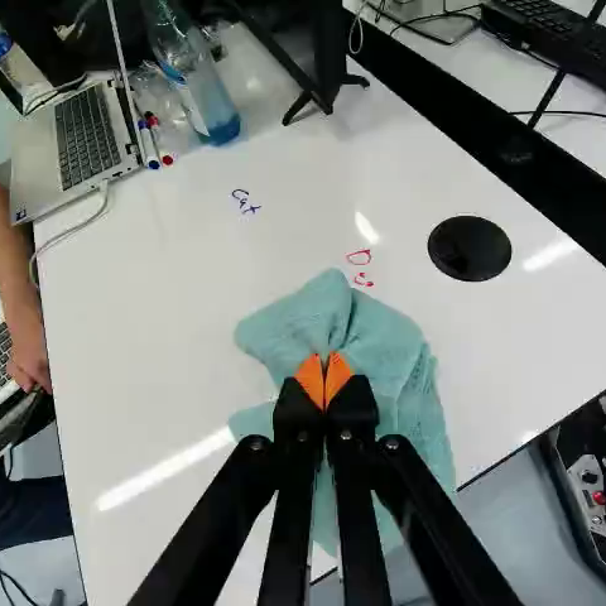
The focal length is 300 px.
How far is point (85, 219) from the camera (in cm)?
45.1
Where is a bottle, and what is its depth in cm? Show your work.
Location: (181, 51)
Edge pixels: (170, 78), (211, 58)
Span in the image = √((211 - 170)² + (78 - 58)²) = 46 px
Actual span ≈ 6.0 cm
Depth = focal length × actual span / span in the image = 300 × 6.0 / 46 = 39.1 cm
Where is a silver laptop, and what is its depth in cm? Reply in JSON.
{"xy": [77, 144], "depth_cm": 51.0}
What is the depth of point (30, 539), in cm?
63.3
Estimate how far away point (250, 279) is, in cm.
36.6
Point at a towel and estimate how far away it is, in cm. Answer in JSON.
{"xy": [325, 318], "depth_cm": 21.6}
